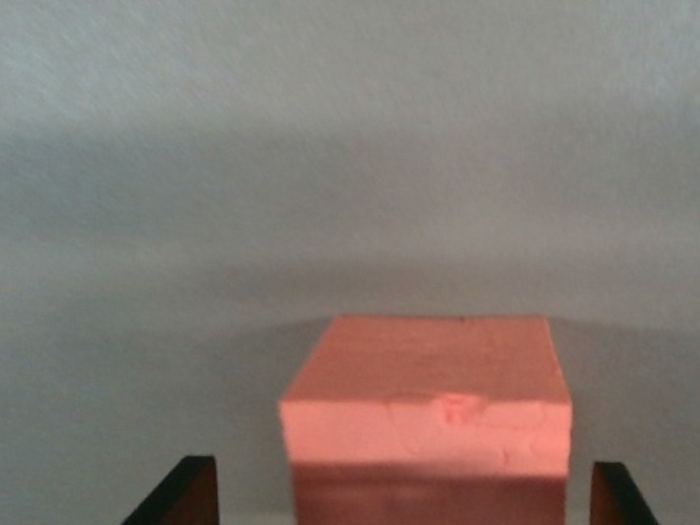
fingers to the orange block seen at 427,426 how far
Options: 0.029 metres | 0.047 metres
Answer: 0.047 metres
